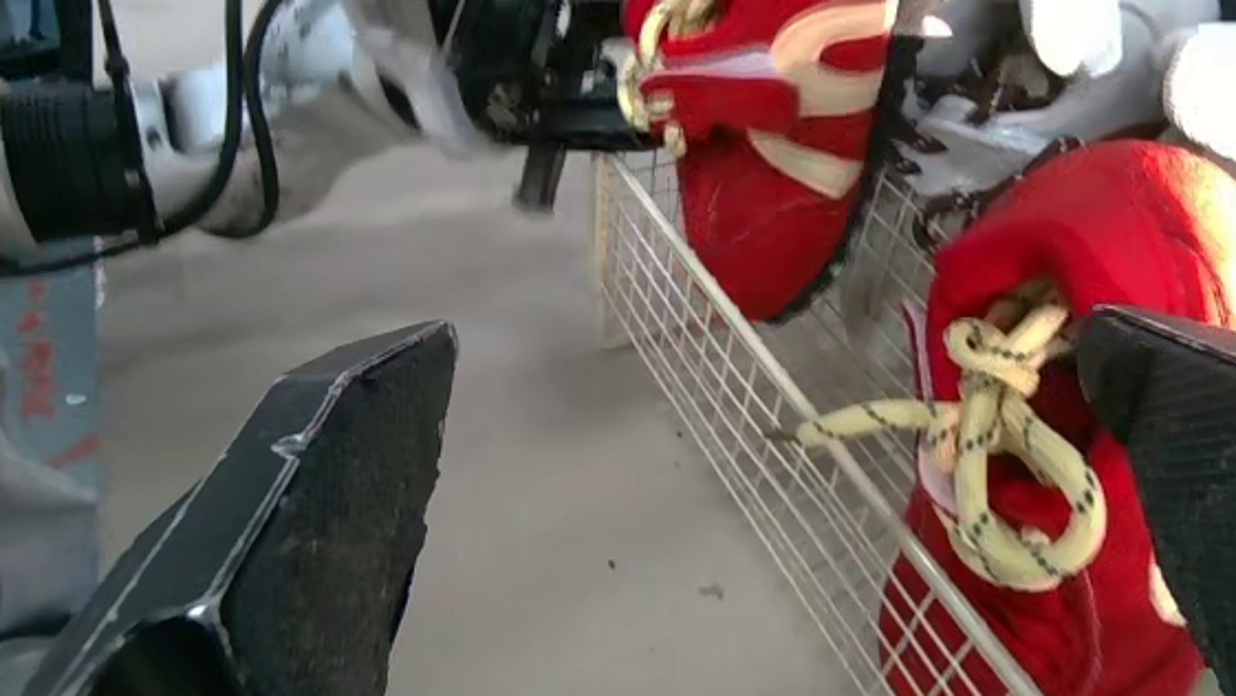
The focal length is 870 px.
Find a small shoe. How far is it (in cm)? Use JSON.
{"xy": [761, 9], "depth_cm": 22.3}
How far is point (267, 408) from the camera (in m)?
0.074
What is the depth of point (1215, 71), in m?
0.178
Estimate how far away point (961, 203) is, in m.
0.232
